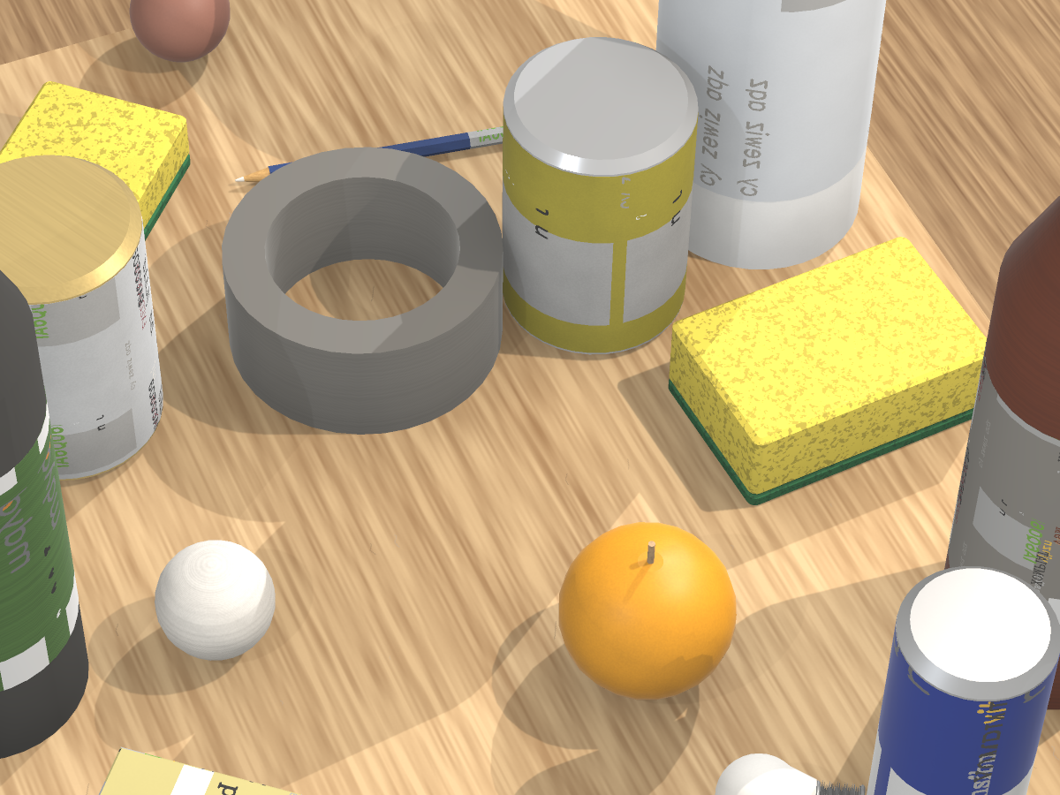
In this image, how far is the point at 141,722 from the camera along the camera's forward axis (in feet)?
3.79

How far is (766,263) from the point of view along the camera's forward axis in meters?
1.30

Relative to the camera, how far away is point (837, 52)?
121.6 centimetres

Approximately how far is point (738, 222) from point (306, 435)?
0.20 metres

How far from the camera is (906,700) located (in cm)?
102.9

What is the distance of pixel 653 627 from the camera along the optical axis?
112.1cm

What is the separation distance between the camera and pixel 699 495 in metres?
1.23

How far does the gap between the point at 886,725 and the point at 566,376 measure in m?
0.26

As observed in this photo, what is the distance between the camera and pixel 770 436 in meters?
1.19

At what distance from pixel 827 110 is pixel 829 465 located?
0.452 ft

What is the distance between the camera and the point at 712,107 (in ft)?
4.07

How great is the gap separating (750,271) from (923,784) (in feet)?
1.01

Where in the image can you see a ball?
(215,600)

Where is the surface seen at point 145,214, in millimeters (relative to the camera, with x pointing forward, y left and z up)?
(1296, 156, 74)

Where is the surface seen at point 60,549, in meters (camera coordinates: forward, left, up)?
(1.096, 0.161, -0.052)

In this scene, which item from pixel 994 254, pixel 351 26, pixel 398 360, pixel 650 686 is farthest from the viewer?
pixel 994 254

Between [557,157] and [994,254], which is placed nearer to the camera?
[557,157]

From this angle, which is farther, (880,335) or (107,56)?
(107,56)
